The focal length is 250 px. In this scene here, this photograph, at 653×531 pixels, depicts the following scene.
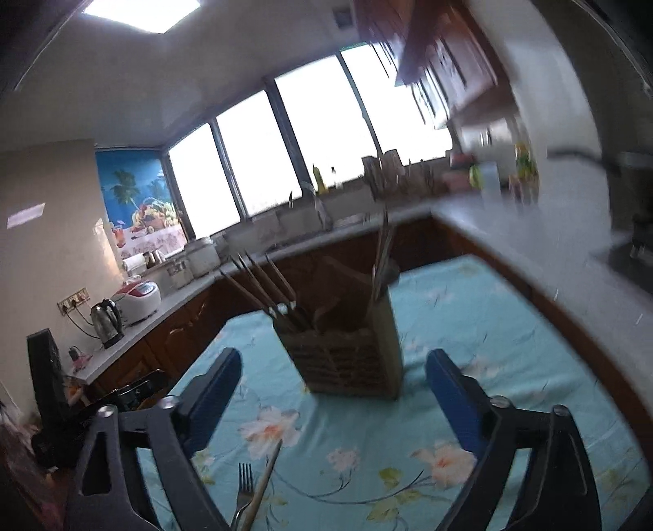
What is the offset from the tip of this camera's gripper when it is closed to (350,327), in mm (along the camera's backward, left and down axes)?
(-142, -18, 20)

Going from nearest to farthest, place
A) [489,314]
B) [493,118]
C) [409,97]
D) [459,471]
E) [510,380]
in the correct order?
1. [459,471]
2. [510,380]
3. [489,314]
4. [493,118]
5. [409,97]

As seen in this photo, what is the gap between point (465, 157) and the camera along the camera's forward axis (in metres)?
1.38

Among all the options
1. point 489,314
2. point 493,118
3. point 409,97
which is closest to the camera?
point 489,314

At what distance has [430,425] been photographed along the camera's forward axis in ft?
0.76

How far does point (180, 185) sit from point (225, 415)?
2691mm

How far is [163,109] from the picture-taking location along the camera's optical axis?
1.46 meters

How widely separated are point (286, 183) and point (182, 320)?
1.42 meters

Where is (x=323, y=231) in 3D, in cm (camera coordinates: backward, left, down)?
(-162.8, 5.9, -29.1)

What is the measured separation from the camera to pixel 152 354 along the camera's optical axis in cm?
97.2

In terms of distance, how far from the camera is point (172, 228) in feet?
7.00

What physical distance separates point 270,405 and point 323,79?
237.5 cm

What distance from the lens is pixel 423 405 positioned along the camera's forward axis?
0.26m

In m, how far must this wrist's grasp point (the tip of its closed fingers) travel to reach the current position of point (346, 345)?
0.16

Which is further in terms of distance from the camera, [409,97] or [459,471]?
[409,97]

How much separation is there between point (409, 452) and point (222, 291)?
1629 mm

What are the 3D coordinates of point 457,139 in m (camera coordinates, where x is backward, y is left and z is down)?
(-1.594, -0.981, -1.076)

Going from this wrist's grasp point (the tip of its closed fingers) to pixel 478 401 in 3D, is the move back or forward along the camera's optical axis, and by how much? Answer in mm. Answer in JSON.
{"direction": "back", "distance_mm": 64}

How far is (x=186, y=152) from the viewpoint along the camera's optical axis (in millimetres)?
2114

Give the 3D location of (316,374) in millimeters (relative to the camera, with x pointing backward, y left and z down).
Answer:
(-325, 23, 134)

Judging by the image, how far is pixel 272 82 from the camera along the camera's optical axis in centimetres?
177.4

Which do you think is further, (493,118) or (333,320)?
(493,118)

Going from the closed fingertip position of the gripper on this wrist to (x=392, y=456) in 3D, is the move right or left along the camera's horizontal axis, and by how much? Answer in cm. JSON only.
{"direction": "right", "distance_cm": 6.2}

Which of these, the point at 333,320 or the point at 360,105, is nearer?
the point at 333,320

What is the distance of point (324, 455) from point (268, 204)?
216.0cm

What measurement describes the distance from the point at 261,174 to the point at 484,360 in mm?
2240

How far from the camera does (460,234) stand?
753 mm
